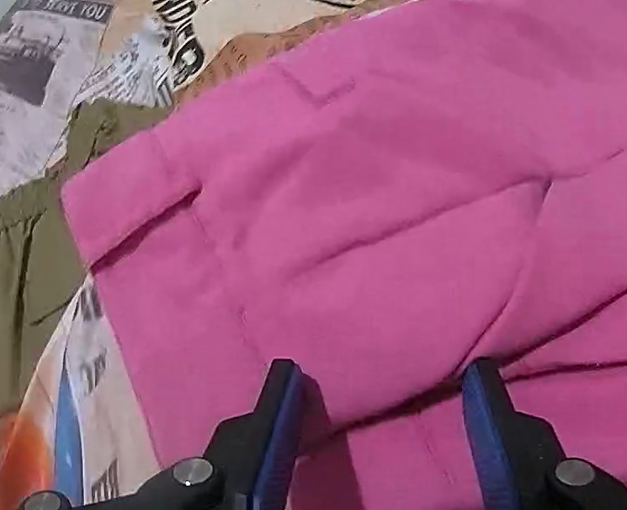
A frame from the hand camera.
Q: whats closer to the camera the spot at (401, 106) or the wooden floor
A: Not in this picture.
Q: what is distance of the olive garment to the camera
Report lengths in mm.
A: 379
